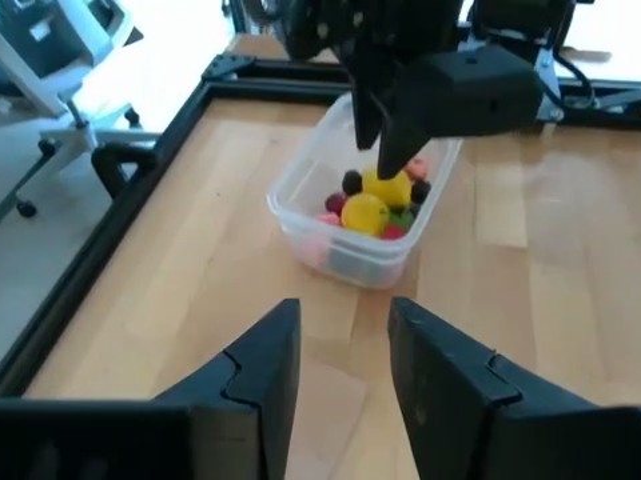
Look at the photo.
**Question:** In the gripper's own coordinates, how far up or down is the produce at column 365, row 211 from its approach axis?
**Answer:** Move 4.4 centimetres down.

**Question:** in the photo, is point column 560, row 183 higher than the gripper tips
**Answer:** Yes.

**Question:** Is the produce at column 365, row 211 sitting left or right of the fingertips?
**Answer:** Right.

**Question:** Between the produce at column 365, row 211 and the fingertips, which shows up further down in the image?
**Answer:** In the image, the fingertips appear further down.

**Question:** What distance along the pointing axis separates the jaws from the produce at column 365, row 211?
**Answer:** 25.8 centimetres along the approach axis.

